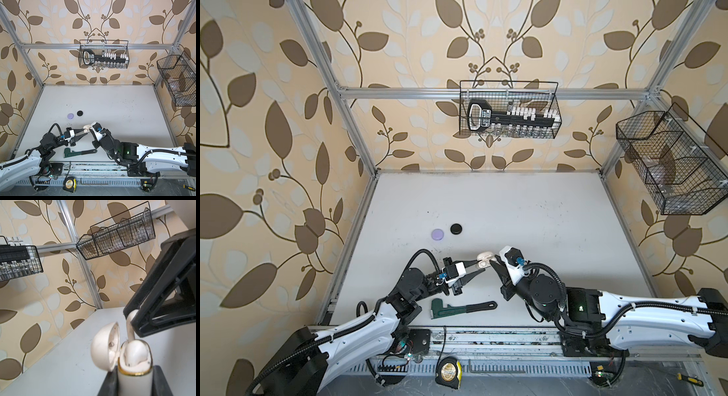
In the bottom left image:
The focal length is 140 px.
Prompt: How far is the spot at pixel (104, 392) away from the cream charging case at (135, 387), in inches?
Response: My estimate is 0.7 in.

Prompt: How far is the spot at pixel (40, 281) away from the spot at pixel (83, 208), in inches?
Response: My estimate is 17.6 in.

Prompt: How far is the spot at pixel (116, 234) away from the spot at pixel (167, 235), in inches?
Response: My estimate is 10.0 in.

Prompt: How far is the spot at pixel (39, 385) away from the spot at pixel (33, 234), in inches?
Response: My estimate is 23.8 in.

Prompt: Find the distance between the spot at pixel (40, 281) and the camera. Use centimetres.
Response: 74.2 cm.

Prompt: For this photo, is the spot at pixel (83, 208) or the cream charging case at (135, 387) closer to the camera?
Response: The cream charging case at (135, 387) is closest.

